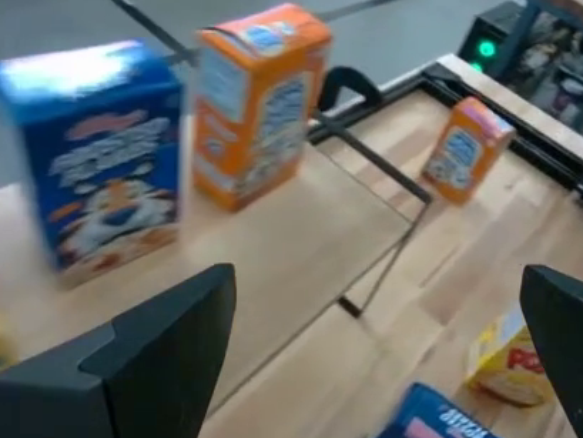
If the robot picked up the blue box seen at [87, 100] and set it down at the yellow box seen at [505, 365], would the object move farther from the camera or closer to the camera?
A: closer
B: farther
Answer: B
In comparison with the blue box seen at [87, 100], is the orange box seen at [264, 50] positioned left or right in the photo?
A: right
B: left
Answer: A
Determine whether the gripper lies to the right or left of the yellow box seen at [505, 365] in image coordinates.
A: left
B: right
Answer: A
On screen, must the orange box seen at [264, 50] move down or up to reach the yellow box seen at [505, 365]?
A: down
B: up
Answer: A
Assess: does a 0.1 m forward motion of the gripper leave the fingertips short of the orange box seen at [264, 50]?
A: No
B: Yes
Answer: B
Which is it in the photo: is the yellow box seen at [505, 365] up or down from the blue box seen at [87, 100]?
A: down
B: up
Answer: A
